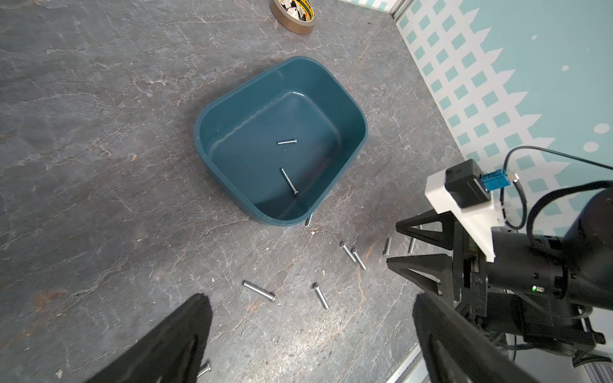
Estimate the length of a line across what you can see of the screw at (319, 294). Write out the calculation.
Real size ≈ 3.7 cm
Edges: (314, 283), (327, 309)
Size in pixels = √((327 - 314)² + (309 - 283)²) = 29 px
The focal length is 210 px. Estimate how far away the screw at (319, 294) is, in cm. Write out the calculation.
Distance = focal length × real size / size in pixels = 210 × 3.7 / 29 = 26.8 cm
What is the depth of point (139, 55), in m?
0.28
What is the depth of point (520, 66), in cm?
51.7
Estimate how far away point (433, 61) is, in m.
0.67
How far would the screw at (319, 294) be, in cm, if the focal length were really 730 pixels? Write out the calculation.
Distance = focal length × real size / size in pixels = 730 × 3.7 / 29 = 93.1 cm
